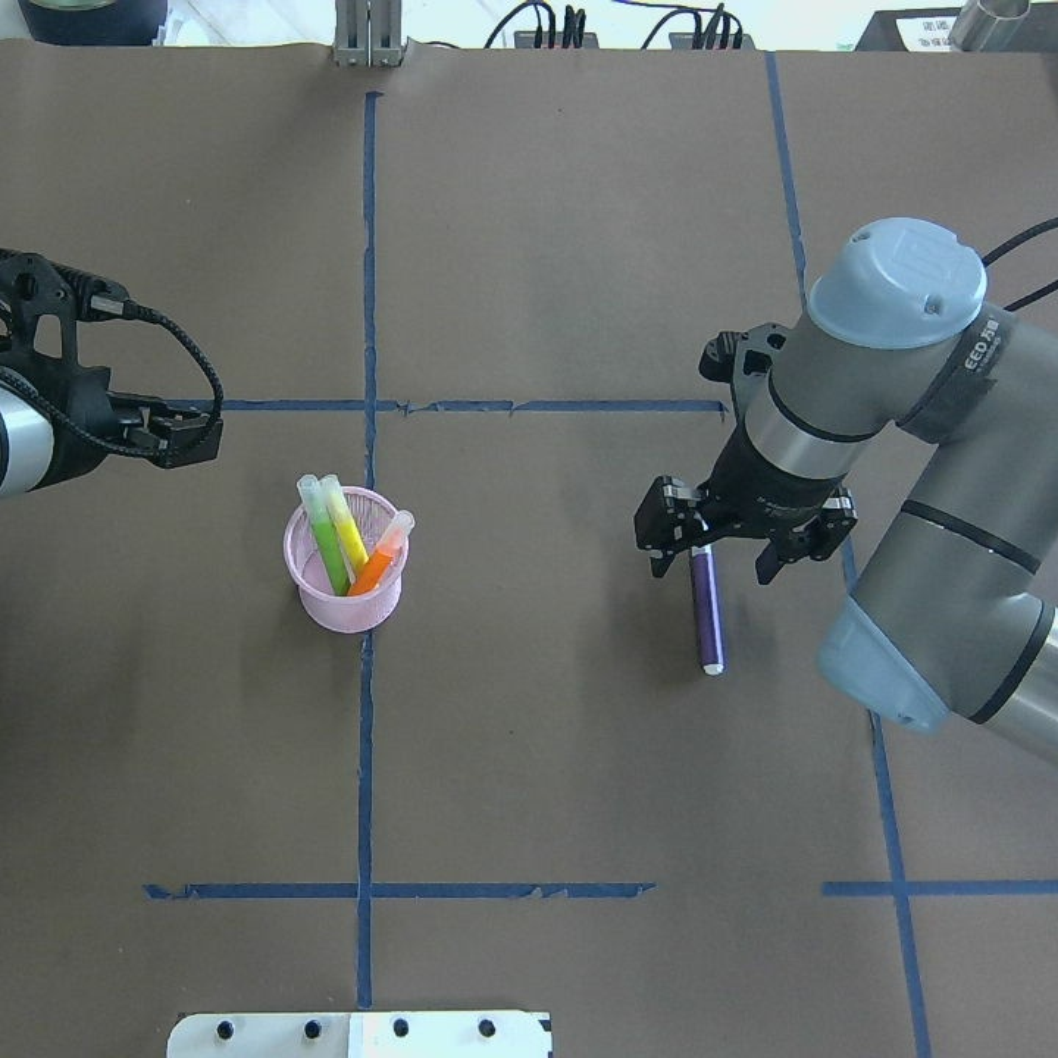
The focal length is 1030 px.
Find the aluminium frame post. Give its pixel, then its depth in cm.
(368, 33), 99.4 cm
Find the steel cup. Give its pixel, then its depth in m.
(982, 25), 1.074 m
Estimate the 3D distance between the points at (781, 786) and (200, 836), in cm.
44.3
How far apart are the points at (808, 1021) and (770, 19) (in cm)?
106.2
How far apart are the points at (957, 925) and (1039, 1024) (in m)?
0.081
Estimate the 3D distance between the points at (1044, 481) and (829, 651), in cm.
13.8
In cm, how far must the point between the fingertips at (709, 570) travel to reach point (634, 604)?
6.5
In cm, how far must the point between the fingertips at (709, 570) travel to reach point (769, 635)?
7.6
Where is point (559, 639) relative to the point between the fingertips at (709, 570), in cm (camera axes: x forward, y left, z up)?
1.2, 11.7, -5.6
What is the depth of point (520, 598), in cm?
83.6
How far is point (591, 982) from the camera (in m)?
0.735
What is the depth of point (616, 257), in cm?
95.3
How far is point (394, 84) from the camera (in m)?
1.024
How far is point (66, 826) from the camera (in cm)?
76.9
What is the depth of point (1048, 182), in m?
0.985
